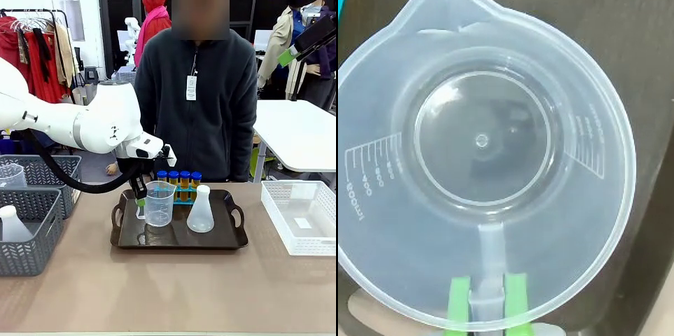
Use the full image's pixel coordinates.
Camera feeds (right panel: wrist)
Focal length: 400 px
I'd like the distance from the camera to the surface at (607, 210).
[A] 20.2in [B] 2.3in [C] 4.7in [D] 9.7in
C

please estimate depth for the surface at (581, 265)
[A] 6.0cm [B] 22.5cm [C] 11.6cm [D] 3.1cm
C

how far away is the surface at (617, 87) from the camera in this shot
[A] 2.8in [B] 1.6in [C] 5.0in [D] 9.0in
D

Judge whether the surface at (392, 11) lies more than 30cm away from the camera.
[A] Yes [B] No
B

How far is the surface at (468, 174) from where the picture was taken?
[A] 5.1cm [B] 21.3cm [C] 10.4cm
B

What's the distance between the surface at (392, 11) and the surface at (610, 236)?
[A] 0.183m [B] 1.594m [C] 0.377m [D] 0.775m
A

